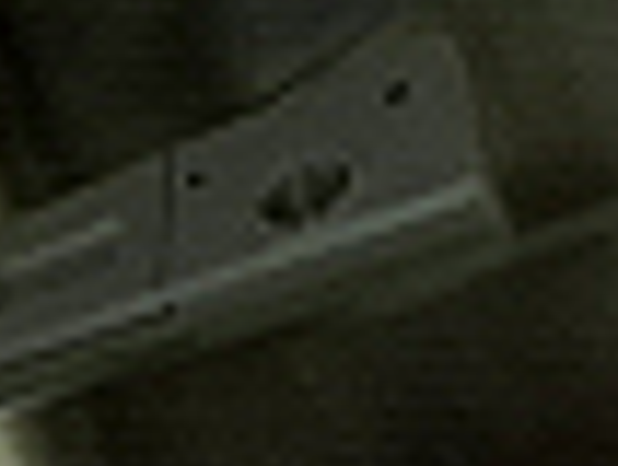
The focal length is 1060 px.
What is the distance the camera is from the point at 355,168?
1.124ft

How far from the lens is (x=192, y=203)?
369 millimetres

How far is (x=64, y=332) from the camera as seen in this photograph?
0.359 m

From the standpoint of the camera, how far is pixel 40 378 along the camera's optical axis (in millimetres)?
361

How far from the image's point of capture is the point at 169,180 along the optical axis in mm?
385

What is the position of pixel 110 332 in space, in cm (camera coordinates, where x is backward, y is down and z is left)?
(-35.0, 3.3, 6.6)

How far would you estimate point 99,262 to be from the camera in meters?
0.376

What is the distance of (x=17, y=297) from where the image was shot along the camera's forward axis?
0.389 meters

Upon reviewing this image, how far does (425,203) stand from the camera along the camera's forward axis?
32.0 centimetres

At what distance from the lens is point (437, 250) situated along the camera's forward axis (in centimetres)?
31.4
